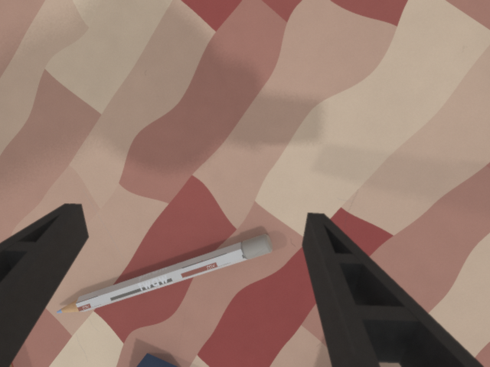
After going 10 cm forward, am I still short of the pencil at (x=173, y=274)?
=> no
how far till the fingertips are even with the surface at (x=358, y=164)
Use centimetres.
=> 5.5 cm
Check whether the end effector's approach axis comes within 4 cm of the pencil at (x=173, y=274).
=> no
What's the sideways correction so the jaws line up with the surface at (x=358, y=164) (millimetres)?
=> 65 mm to the right
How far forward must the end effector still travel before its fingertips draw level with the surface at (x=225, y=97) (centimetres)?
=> 7.8 cm
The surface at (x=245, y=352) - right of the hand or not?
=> yes
